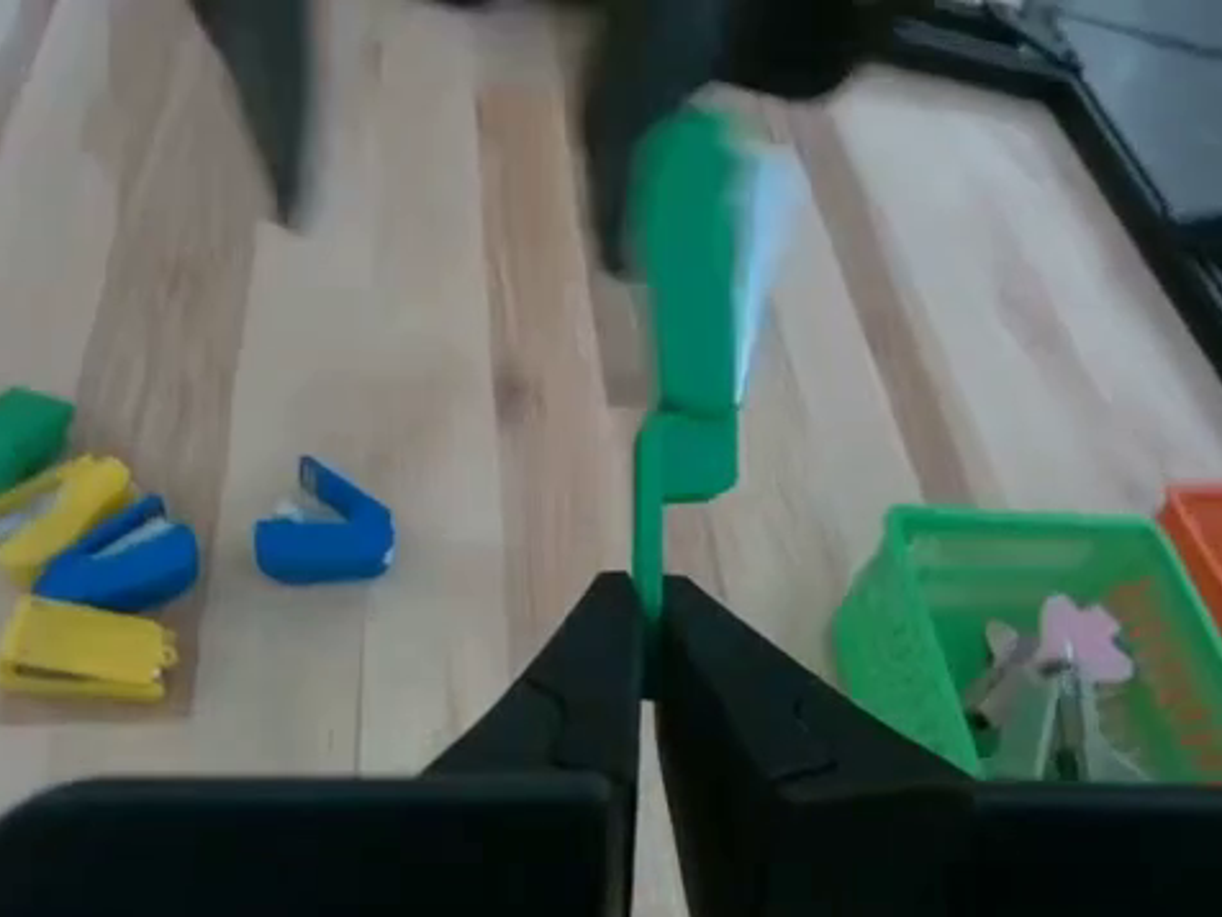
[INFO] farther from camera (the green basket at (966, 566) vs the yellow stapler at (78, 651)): green basket
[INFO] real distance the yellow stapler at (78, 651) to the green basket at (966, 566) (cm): 26
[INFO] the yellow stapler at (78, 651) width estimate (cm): 2
